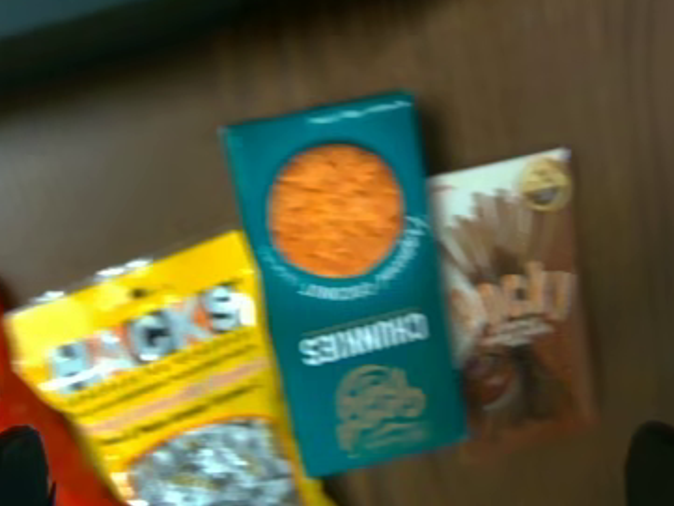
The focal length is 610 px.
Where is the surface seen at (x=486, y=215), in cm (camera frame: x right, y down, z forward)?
(7.1, -1.8, 29.0)

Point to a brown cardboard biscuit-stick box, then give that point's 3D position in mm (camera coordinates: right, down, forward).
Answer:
(519, 297), at (90, 22, 301)

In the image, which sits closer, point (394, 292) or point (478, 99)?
point (394, 292)

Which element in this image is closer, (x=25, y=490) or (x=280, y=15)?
(x=25, y=490)

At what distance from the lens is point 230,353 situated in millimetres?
277

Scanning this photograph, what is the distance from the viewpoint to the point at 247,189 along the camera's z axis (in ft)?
0.82

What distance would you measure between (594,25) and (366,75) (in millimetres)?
120

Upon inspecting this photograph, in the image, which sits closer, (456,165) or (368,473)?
(456,165)

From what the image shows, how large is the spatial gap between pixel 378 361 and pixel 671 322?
0.19m

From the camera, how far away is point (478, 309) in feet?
0.98

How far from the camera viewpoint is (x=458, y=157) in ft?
1.00

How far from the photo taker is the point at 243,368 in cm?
27.8

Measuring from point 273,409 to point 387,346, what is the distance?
61 millimetres

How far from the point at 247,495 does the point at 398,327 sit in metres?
0.11

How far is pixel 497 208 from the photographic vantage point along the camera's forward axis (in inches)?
11.42

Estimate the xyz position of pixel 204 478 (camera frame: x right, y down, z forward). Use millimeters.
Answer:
(-62, 106, 282)

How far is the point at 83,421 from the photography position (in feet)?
0.89

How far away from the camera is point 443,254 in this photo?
11.41 inches
